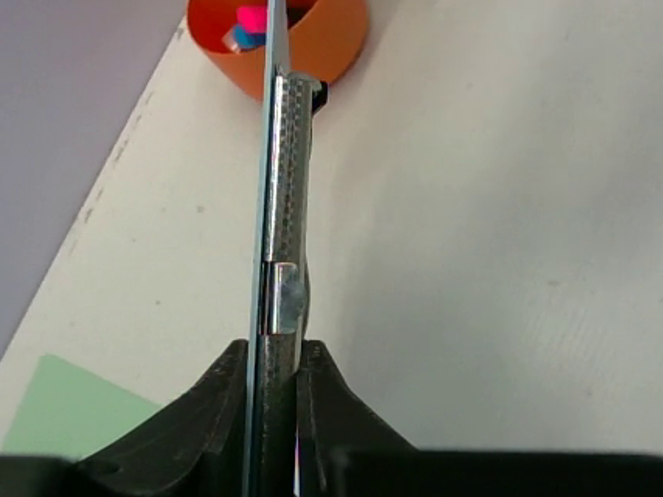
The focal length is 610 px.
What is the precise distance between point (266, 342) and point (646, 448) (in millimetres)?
340

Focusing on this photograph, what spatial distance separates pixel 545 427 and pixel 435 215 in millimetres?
178

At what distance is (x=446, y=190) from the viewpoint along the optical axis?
487mm

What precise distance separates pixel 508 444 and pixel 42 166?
1.678 feet

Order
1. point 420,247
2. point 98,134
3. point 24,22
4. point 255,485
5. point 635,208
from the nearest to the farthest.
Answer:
point 255,485, point 635,208, point 420,247, point 24,22, point 98,134

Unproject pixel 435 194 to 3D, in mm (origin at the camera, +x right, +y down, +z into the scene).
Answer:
(82, -42, 489)

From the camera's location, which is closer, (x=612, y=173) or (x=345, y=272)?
(x=612, y=173)

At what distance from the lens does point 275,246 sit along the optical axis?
0.386ft

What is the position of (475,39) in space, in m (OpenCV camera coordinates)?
(0.121, -0.175, 0.529)

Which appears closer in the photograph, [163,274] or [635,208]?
[635,208]

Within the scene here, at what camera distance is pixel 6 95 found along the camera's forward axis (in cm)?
56.4

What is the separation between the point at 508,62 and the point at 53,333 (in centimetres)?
50.2

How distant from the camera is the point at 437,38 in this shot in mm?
547

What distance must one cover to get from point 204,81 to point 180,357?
0.30m

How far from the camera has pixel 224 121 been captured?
2.024ft

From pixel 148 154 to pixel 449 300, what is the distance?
370 millimetres

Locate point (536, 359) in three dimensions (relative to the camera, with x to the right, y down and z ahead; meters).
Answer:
(0.138, 0.075, 0.412)

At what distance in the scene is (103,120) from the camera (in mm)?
655

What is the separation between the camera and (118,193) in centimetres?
64.2

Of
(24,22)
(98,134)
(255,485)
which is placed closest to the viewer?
(255,485)

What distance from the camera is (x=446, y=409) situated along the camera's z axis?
0.42 m

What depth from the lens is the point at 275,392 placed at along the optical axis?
0.11 m

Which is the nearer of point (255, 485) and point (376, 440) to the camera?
point (376, 440)
